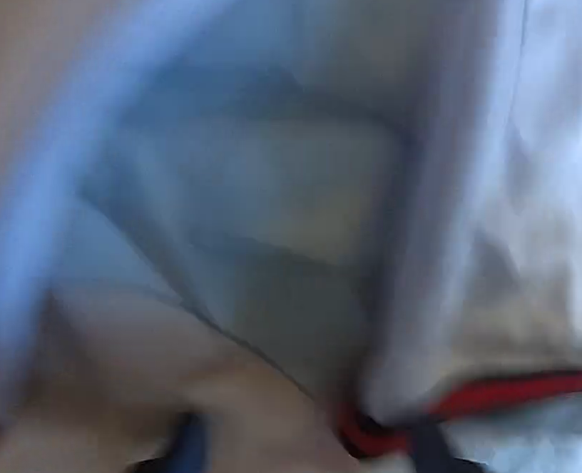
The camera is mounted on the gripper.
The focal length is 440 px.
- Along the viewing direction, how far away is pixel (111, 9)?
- 2.9 inches
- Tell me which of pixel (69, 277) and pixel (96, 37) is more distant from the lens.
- pixel (69, 277)
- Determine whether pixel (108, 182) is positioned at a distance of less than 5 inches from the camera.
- yes
